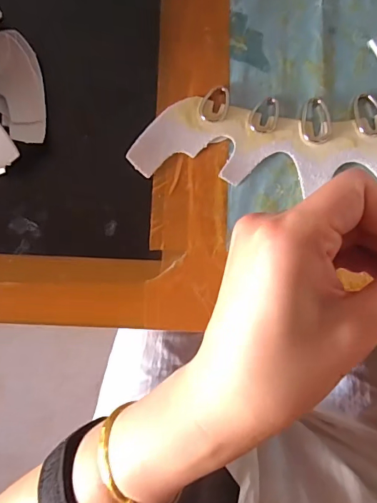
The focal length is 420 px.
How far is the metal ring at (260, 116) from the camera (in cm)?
28.3
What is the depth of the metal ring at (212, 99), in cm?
28.4
